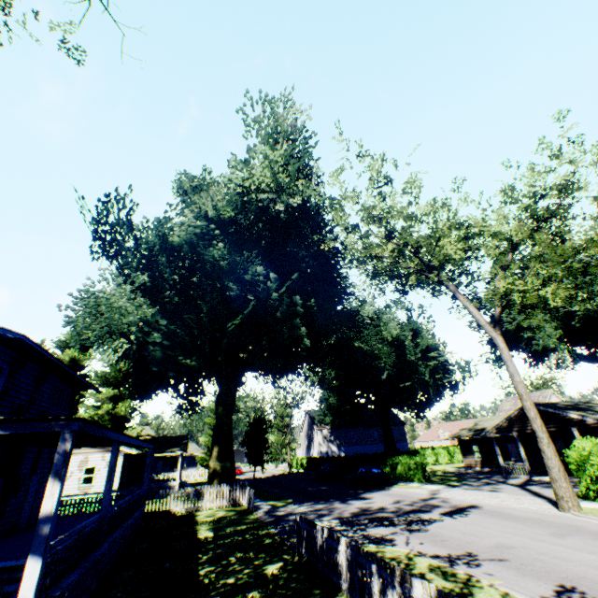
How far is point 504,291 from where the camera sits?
18.5 m

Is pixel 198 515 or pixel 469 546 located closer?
pixel 469 546

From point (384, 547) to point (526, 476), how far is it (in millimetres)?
23028

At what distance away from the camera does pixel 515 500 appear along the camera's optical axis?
1738 cm

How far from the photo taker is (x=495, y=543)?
35.7 ft

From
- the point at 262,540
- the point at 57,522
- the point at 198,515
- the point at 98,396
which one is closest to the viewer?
the point at 262,540

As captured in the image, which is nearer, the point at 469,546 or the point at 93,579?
the point at 93,579

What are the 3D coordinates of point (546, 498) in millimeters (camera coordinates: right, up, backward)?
(14504, -11707, -17547)

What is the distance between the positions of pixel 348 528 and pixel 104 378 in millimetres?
33225

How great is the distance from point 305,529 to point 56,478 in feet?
27.7

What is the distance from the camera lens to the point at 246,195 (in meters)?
19.0

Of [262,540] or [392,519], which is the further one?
[392,519]

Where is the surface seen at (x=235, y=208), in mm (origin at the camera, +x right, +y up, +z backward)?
(-4192, 5994, -19875)

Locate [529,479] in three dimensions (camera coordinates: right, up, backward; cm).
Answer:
(1931, -1515, -2506)

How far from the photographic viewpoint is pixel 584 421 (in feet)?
73.4

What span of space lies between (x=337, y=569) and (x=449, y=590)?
2.84m

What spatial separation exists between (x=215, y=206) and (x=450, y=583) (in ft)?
66.9

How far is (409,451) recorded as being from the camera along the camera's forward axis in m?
47.8

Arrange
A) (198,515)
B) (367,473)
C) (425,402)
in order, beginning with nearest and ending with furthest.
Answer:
(198,515), (367,473), (425,402)

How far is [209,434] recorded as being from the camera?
62.1 meters

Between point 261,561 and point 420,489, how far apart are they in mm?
18122

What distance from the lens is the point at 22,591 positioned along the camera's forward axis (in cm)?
549

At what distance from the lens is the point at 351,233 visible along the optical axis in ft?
85.2
